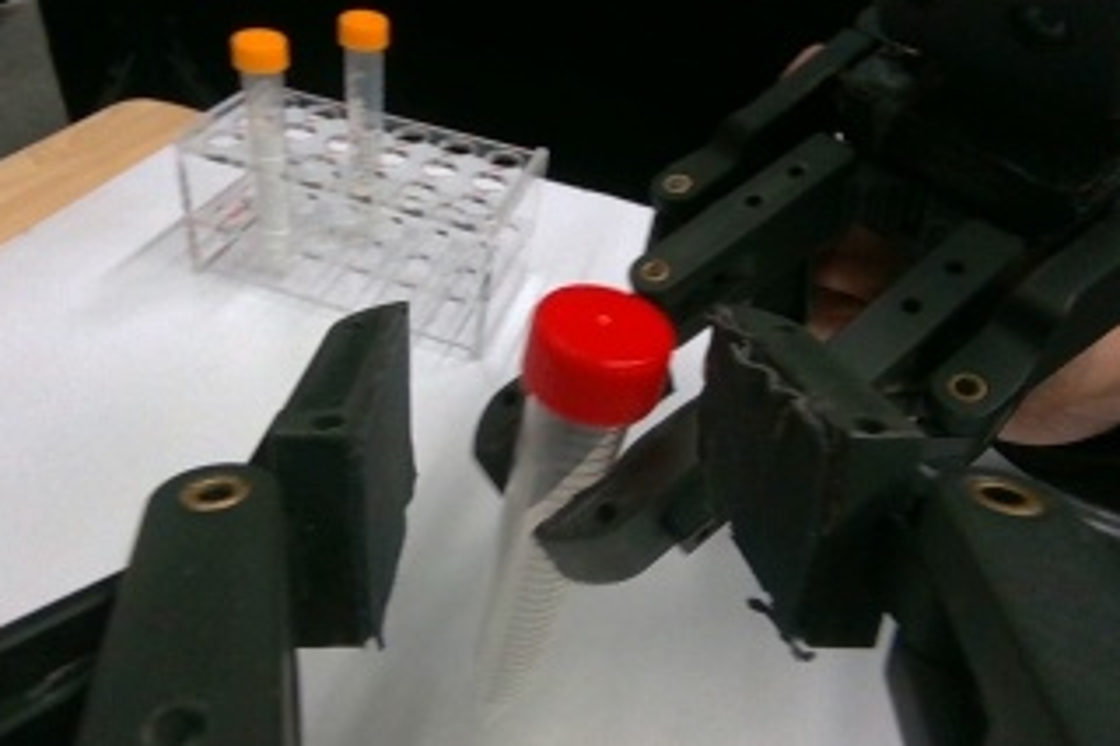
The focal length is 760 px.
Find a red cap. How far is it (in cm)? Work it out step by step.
Pixel: (596, 365)
Endpoints: (531, 341), (668, 372)
Size in the image = √((668 − 531)² + (372 − 341)²) = 140 px
Actual size ≈ 2.0 cm
Depth = focal length × actual size ÷ size in the image = 760 × 2.0 ÷ 140 = 10.9 cm
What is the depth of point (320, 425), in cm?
7.7
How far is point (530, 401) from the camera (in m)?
0.12
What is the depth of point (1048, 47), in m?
0.12
